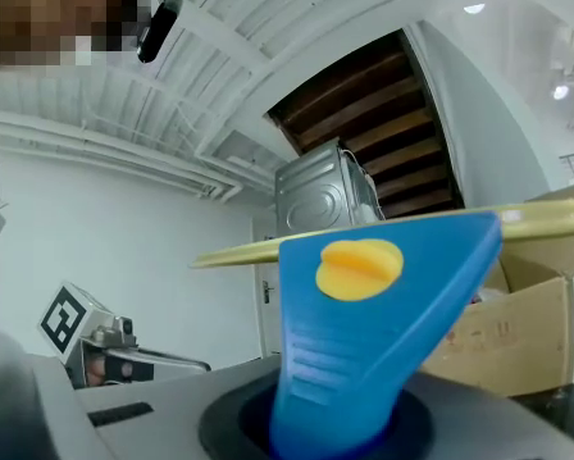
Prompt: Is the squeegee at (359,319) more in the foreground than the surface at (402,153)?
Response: yep

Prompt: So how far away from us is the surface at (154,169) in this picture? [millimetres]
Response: 1959 millimetres

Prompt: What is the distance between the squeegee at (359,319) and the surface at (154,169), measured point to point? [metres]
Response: 2.505 metres

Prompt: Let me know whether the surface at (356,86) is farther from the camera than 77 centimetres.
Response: yep

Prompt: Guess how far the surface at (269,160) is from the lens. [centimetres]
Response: 238.5 centimetres

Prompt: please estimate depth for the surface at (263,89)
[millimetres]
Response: 1337 millimetres

